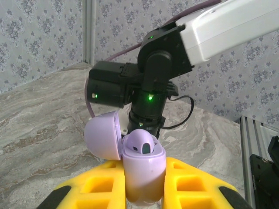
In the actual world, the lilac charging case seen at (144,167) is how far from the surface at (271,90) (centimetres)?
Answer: 69.1 centimetres
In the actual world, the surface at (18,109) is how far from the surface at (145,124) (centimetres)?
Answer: 38.9 centimetres
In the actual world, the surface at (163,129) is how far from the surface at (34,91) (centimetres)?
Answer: 42.4 centimetres
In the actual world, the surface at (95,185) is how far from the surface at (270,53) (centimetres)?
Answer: 67.0 centimetres
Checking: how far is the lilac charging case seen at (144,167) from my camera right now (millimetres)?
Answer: 68 millimetres
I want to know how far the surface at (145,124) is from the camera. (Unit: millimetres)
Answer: 289 millimetres
